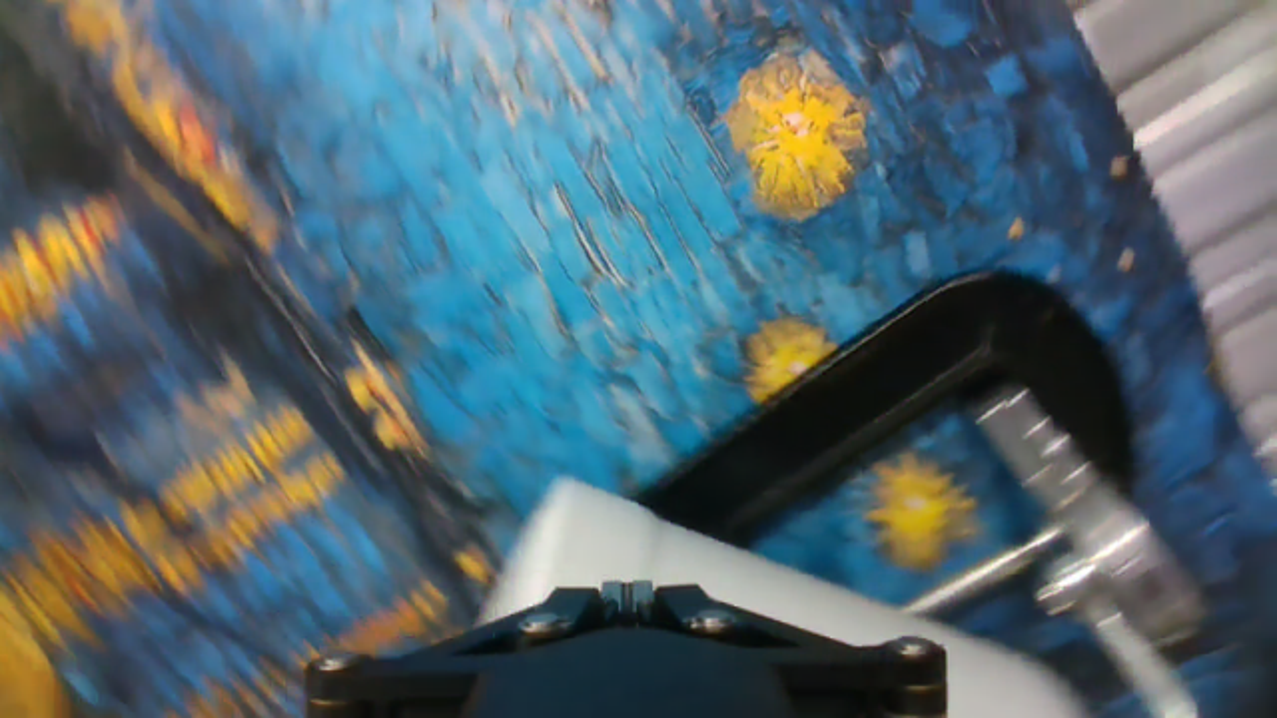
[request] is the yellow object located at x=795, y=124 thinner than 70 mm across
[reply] yes
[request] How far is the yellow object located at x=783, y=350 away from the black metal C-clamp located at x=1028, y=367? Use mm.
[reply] 110 mm
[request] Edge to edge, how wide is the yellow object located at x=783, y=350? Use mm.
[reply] 36 mm
